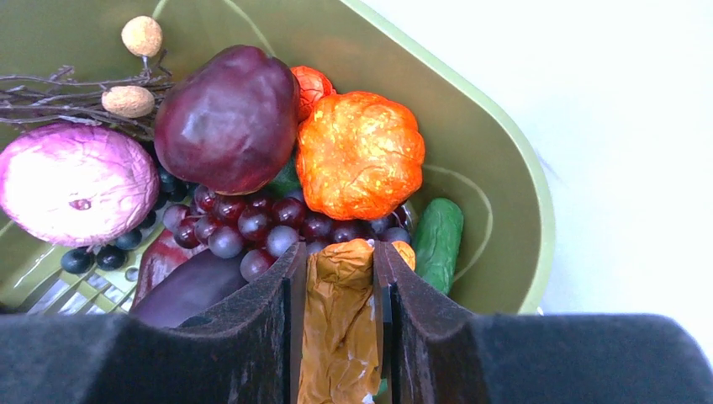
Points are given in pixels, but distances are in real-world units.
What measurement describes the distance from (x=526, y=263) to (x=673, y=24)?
0.136 metres

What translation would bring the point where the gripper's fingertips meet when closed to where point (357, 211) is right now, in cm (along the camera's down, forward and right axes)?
(-1.4, 5.3, 0.6)

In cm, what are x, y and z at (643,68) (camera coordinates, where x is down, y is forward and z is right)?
(-7.3, 19.4, 15.3)

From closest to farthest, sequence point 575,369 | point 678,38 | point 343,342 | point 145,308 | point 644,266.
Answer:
point 575,369, point 343,342, point 678,38, point 145,308, point 644,266

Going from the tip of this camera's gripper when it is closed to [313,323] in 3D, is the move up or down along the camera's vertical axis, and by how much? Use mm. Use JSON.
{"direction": "down", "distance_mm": 25}

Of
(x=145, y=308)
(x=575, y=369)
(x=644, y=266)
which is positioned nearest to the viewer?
(x=575, y=369)

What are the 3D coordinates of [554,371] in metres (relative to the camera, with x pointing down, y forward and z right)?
(0.014, 0.031, 0.017)

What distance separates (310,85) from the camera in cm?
22.7

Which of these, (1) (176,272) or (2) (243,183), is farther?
(1) (176,272)

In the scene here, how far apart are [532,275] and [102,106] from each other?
23.4 cm

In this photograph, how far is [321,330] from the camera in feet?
0.436

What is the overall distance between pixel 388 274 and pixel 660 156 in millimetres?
198

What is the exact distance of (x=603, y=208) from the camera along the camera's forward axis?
0.256 meters

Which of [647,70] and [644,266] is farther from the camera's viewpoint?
[644,266]

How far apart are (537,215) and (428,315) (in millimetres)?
122

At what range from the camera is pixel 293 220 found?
0.217 meters

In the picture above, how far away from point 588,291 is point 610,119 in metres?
0.154

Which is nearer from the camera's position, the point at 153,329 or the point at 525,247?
the point at 153,329

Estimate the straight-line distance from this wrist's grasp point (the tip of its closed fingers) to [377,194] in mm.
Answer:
53

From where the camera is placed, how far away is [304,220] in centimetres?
22.0

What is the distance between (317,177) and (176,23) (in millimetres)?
133

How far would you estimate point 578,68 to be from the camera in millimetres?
226

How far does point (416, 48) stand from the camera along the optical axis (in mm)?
178

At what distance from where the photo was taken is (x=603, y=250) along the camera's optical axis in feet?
0.892

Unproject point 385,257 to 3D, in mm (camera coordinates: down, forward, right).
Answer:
(18, 124, 9)

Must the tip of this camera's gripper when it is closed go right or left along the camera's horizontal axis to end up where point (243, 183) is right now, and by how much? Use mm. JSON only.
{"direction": "left", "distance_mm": 54}

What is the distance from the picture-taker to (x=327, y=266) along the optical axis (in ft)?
0.451
